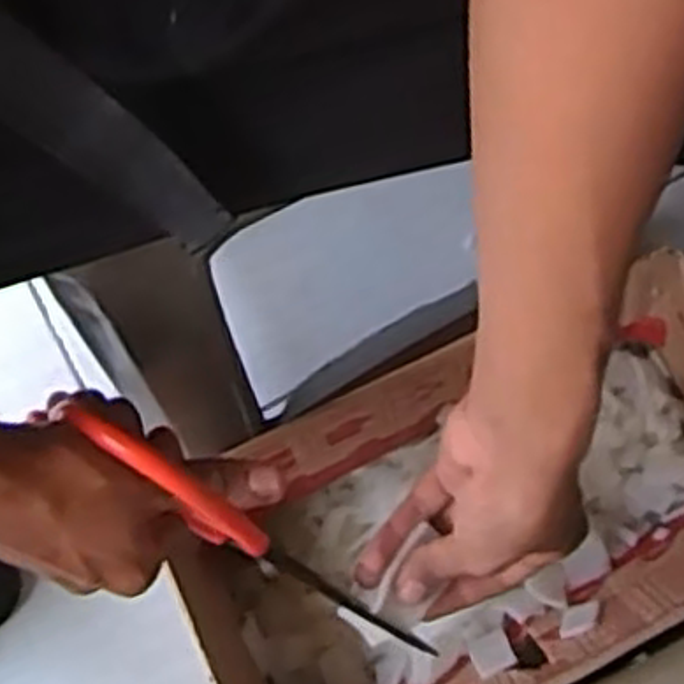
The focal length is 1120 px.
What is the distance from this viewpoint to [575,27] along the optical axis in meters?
0.30

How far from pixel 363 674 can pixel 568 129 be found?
399 millimetres

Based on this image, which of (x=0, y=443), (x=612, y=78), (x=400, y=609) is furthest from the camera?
(x=400, y=609)

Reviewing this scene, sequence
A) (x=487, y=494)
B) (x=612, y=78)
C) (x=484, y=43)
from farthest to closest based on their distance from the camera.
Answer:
(x=487, y=494), (x=484, y=43), (x=612, y=78)

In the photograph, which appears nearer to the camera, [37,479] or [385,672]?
[37,479]

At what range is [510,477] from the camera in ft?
1.39

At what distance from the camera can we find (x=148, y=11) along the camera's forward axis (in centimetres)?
32.8

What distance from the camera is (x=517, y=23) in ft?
1.03

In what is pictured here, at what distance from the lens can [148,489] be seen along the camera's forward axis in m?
0.43

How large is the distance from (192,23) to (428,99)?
0.258ft

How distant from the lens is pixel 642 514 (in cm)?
63.4

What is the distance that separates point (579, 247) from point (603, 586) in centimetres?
29.9

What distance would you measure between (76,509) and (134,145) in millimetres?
147

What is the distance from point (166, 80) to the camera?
0.33 meters

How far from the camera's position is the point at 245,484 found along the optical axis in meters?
0.45

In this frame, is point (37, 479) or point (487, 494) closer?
point (37, 479)

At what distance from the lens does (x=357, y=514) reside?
0.65m

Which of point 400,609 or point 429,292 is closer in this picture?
point 400,609

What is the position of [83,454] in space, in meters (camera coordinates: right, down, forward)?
(-0.094, 0.041, 0.413)

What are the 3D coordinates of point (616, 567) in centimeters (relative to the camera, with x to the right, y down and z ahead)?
(14.9, 12.2, 60.0)

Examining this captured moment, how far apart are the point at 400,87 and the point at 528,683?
1.056 feet

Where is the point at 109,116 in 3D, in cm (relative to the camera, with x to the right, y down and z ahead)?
(-6.7, -6.6, 32.8)

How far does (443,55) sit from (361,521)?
356 mm
